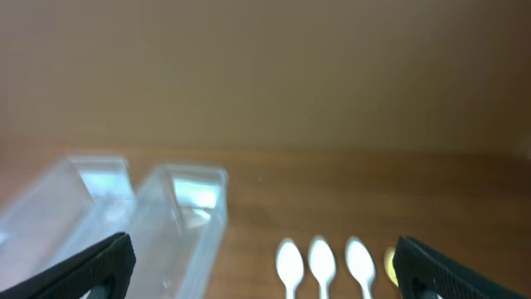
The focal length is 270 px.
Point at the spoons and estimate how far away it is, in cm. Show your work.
Location: (323, 262)
Edge pixels: (311, 271), (335, 263)
Size in pixels = √((335 − 311)² + (271 − 263)²) = 25 px
True size ≈ 4.0 cm
Depth = focal length × true size ÷ size in pixels = 270 × 4.0 ÷ 25 = 43.2 cm
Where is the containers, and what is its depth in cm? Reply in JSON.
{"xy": [178, 217], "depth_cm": 49.3}
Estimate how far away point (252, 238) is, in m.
0.456
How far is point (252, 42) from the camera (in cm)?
51.5
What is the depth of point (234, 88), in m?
0.578
